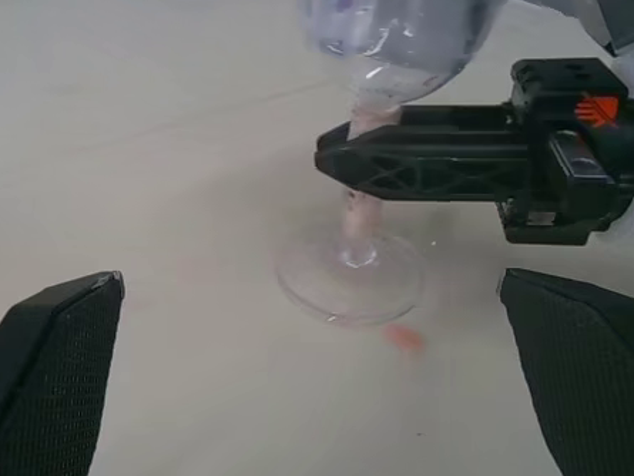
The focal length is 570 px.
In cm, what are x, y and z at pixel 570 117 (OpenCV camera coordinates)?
(8.0, -3.9, 18.5)

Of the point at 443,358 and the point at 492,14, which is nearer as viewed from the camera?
the point at 492,14

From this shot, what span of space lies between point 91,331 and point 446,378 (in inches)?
6.10

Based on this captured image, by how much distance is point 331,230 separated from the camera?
272 millimetres

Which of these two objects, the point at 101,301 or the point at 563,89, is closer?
the point at 101,301

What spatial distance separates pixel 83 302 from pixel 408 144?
0.140 m

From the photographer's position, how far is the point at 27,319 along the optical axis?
0.073 metres

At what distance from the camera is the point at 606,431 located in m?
0.076

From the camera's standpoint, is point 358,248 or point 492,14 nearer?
point 492,14

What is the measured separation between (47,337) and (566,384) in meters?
0.073

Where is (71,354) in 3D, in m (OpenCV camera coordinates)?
(-0.034, 0.016, 0.076)

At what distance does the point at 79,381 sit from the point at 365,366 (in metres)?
0.144

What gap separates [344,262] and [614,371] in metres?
0.182

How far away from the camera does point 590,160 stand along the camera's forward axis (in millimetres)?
179

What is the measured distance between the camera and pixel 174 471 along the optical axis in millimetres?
163

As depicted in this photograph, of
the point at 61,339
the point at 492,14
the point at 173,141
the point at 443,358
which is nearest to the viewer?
the point at 61,339

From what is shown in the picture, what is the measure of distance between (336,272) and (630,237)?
11.0 cm

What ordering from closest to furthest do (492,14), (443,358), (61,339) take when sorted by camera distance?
(61,339)
(492,14)
(443,358)

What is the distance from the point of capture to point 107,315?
92mm

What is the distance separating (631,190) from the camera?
18.6 cm

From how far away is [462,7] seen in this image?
16.5 centimetres

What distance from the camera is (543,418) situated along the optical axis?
93 millimetres

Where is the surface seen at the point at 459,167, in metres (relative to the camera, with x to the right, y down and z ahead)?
(0.048, -0.024, 0.197)
